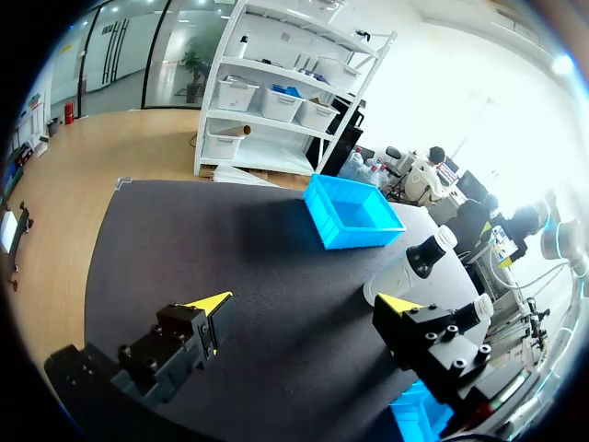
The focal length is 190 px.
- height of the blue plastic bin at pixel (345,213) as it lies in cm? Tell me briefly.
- It stands 7.4 cm high.
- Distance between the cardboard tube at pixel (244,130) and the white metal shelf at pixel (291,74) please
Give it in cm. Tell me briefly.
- Best guess: 54.7 cm.
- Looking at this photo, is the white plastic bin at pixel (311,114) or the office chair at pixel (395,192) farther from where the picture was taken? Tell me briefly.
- The office chair is the farther one.
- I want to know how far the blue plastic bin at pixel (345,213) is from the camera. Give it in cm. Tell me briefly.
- Estimated at 51.4 cm.
